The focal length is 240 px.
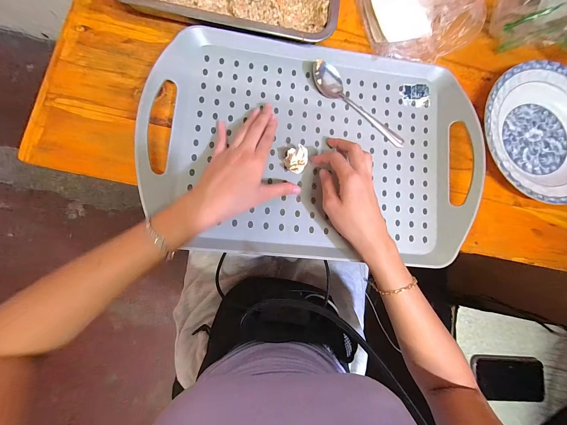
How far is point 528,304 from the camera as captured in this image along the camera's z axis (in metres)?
0.799

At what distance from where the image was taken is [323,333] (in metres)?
0.446

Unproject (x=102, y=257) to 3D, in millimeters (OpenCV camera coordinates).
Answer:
(-182, 45, 247)

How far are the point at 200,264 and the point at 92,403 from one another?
0.947 metres

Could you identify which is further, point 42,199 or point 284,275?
point 42,199

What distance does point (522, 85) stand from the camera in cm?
39.0

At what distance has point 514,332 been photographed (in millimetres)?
512

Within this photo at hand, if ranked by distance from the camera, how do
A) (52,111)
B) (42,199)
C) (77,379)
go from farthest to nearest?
(42,199)
(77,379)
(52,111)

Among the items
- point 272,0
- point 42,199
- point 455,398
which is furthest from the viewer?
point 42,199

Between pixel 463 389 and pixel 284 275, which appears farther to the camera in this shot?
pixel 284 275

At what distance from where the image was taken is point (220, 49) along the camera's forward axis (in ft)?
1.139

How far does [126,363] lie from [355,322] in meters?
1.033

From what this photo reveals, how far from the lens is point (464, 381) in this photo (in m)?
0.284

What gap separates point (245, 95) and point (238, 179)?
148 mm

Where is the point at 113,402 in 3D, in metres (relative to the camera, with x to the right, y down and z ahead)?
(-0.667, 0.746, 0.962)

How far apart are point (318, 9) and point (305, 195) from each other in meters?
0.269

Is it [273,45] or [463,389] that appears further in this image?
[273,45]

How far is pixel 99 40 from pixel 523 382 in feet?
3.076

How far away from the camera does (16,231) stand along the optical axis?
0.990 m

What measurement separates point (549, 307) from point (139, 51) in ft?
3.940

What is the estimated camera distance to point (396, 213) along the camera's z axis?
0.357 meters

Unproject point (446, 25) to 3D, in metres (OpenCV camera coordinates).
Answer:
(0.257, -0.295, 0.385)

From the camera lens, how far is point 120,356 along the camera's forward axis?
1.004 metres
